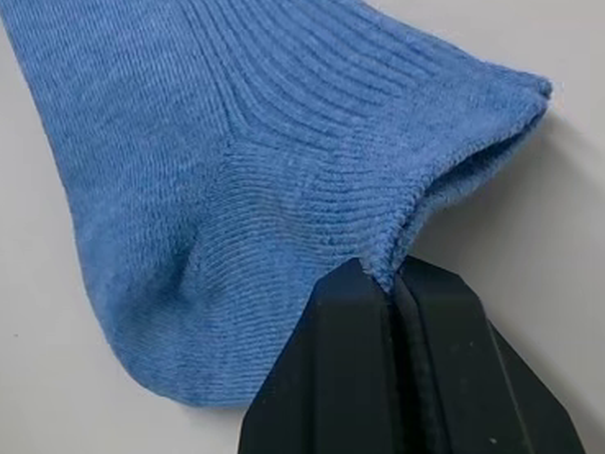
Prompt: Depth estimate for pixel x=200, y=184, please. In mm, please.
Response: 132 mm

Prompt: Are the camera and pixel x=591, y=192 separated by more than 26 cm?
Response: no

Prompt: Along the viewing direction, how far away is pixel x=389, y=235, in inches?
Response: 3.5 in

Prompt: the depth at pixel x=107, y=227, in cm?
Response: 13.7 cm

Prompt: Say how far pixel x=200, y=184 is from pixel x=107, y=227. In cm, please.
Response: 2.2 cm

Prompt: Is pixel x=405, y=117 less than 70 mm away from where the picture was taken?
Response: no

